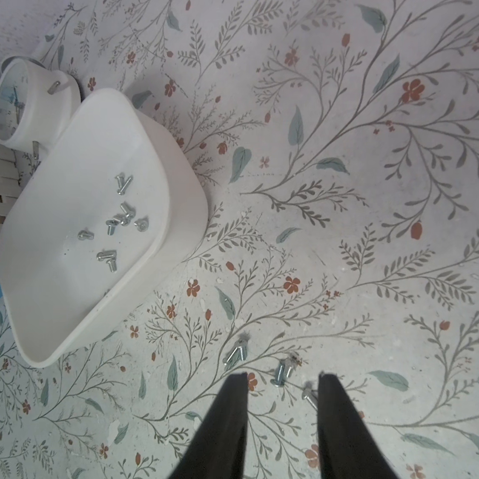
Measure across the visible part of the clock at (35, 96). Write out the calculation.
Real span ≈ 9.8 cm
Endpoints: (17, 149), (46, 68)
Apparent span = √((46 − 17)² + (149 − 68)²) = 86 px
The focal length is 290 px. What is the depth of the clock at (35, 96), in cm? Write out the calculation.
Distance = focal length × real span / apparent span = 290 × 9.8 / 86 = 33.0 cm
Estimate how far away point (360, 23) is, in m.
0.23
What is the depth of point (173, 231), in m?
0.23
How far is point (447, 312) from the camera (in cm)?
18.9
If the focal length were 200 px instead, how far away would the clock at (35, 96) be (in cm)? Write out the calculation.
Distance = focal length × real span / apparent span = 200 × 9.8 / 86 = 22.8 cm
